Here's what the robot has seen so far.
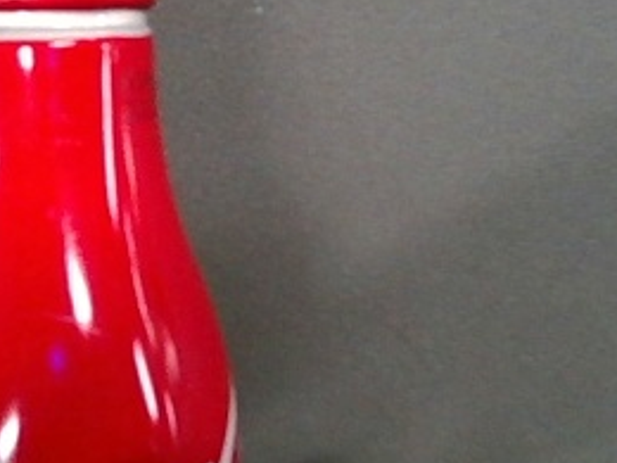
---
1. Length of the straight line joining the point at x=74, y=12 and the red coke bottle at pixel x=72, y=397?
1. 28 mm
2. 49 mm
2.
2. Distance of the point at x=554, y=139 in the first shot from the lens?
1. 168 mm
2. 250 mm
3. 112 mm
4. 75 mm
1.
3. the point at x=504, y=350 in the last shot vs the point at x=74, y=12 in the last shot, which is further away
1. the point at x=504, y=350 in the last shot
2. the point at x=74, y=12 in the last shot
1.
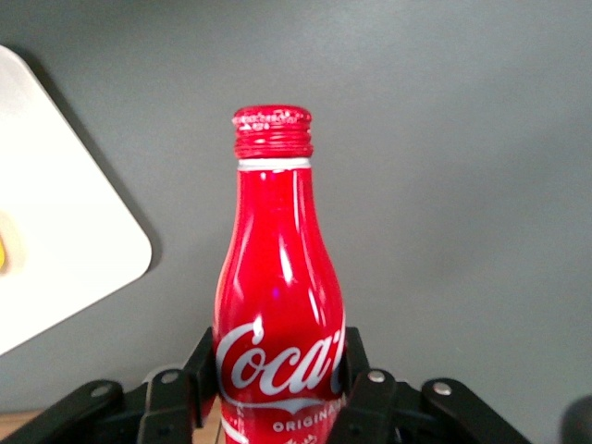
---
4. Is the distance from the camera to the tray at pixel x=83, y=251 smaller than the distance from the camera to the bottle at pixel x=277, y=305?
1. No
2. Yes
1.
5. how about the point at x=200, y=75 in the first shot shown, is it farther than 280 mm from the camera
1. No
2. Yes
1.
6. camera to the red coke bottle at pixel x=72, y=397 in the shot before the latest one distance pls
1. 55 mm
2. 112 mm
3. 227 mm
2.
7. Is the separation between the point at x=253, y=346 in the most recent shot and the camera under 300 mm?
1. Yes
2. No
1.
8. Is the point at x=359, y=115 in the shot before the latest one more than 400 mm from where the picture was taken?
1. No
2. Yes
1.
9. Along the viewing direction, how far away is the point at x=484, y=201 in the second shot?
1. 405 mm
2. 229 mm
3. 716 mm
1.
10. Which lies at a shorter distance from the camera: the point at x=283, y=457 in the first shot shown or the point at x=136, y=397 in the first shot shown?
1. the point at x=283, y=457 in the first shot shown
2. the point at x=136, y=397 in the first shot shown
2.
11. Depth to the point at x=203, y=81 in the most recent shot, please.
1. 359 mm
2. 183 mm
1.
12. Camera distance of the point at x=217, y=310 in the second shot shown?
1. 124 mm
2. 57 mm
1.
